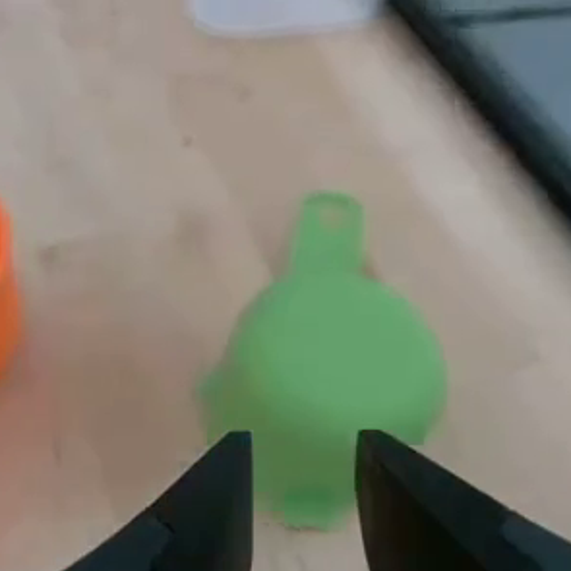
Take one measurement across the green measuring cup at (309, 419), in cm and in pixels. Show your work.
Real span ≈ 8.3 cm
Endpoints: (261, 505), (384, 286)
Span in pixels = √((384 − 261)² + (505 − 286)²) = 251 px
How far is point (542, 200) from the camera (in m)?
0.310
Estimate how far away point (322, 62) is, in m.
0.346
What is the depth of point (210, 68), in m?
0.331
